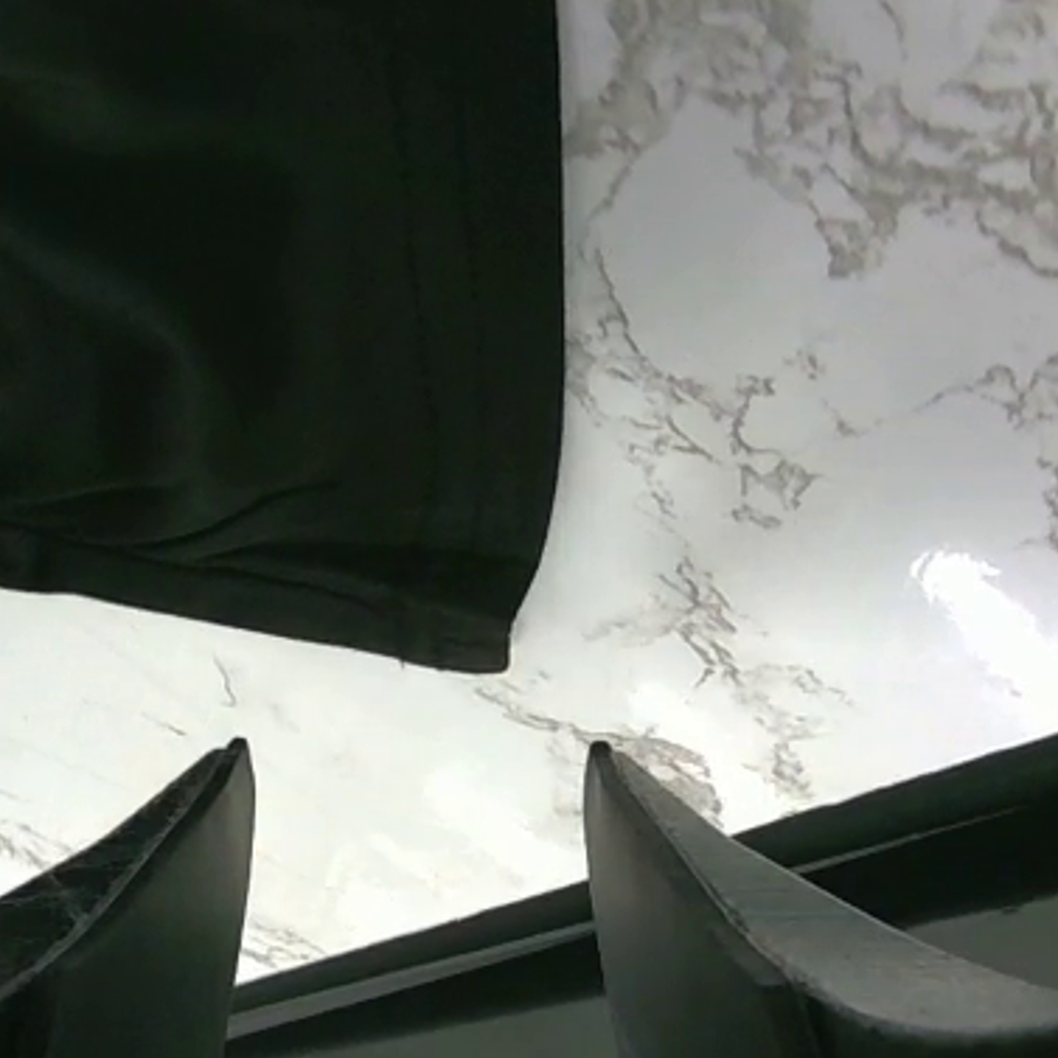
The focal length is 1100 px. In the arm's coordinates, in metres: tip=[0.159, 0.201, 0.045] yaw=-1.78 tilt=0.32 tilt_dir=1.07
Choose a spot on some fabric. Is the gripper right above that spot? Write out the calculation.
Fabric: at (94, 270)
Where the gripper would land: (480, 607)
Error right in the picture ≈ -0.055 m
Error up in the picture ≈ 0.051 m
Picture right, in the arm's axes = (cos(yaw), sin(yaw)) = (cos(-1.78), sin(-1.78)) = (-0.208, -0.978)
Picture up, in the arm's axes = (-sin(yaw), cos(yaw)) = (0.978, -0.208)
Move = error right * picture right + error up * picture up = -0.055 * (-0.208, -0.978) + 0.051 * (0.978, -0.208) = (0.061, 0.043) m
New position = tip + move = (0.159, 0.201) + (0.061, 0.043) = (0.220, 0.244) m
Distance to move = sqrt(0.061^2 + 0.043^2) = 0.075 m
Lined up (within 0.02 m)? 0.075 >= 0.02, so no
